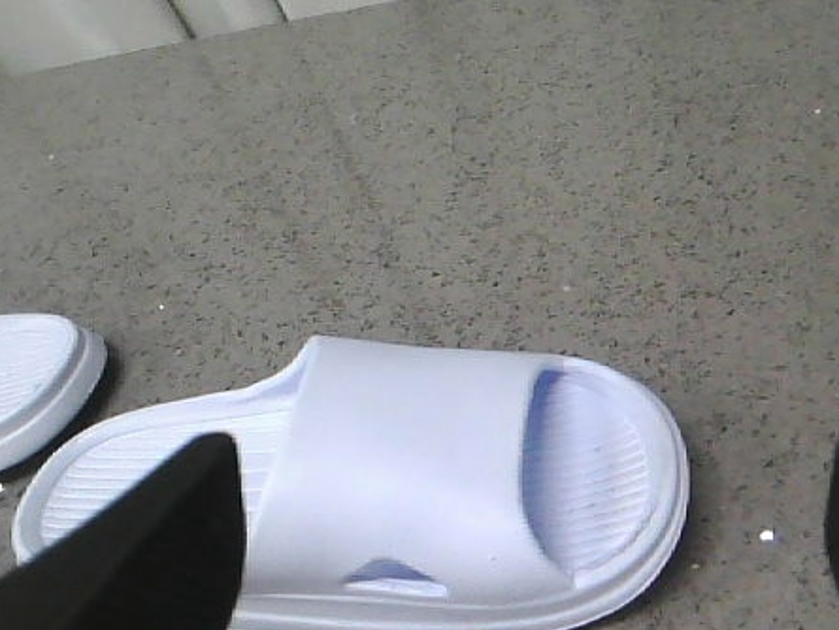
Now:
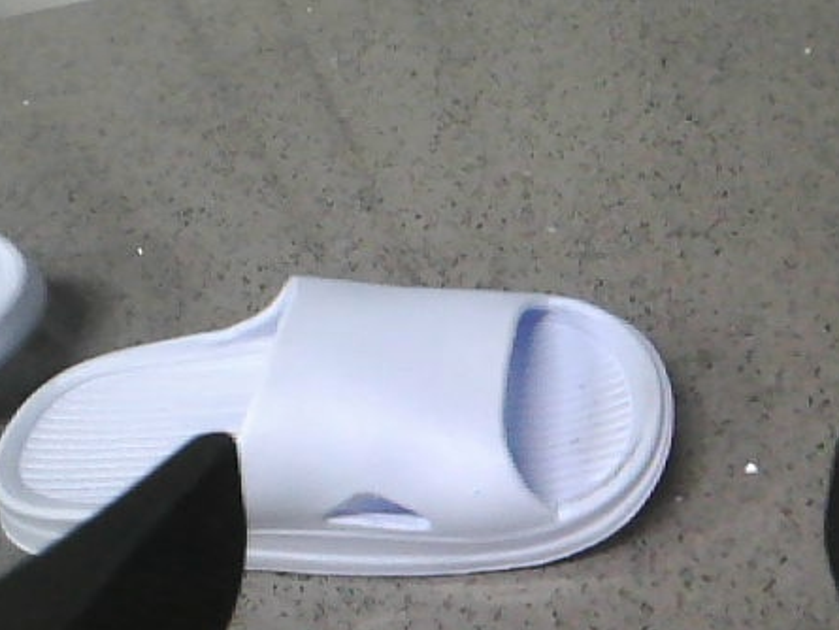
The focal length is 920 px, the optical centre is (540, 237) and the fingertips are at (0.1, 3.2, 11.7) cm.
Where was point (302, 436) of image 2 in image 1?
[322, 499]
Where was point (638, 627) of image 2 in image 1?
out of view
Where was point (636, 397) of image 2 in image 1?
[652, 461]
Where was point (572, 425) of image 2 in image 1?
[588, 489]
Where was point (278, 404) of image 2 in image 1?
[298, 465]
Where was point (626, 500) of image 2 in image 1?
[643, 568]
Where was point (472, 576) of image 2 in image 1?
out of view
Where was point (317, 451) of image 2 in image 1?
[336, 515]
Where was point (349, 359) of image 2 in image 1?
[368, 420]
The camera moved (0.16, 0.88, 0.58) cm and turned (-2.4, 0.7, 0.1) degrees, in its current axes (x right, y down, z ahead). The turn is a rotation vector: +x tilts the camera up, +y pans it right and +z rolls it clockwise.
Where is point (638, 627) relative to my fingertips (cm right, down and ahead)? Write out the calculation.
Match in image 1: out of view, so can't triangulate
Depth ~ 26.2 cm
Right of the camera = (x - centre x) * depth / focal length = (638 - 540) * 26.2 / 920 = 2.8 cm
Down from the camera = (y - centre y) * depth / focal length = (627 - 237) * 26.2 / 920 = 11.1 cm
Offset = (right, down, depth) - fingertips = (2.8, 11.1, 26.2) - (0.1, 3.2, 11.7) = (2.7, 7.9, 14.5) cm
Between the fingers? no
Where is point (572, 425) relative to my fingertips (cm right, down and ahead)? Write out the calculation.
Match in image 1: (588, 489)
Lens distortion: small
Corrected for the turn = (588, 489) rotated by (2.4, -0.7, -0.1) degrees = (577, 448)
Parallax in y = 448 - 425 = 23 px
Pixels from centre = 448 - 237 = 211 px
Depth = (focal length * move down - pixels from centre * move ahead) / parallax = (920 * 0.88 - 211 * 0.58) / 23 = (809.6 - 122.38) / 23 = 687.22 / 23 = 29.9 cm
Right of the camera = (x - centre x) * depth / focal length = (572 - 540) * 29.9 / 920 = 1.0 cm
Down from the camera = (y - centre y) * depth / focal length = (425 - 237) * 29.9 / 920 = 6.1 cm
Offset = (right, down, depth) - fingertips = (1.0, 6.1, 29.9) - (0.1, 3.2, 11.7) = (0.9, 2.9, 18.2) cm
Between the fingers? no
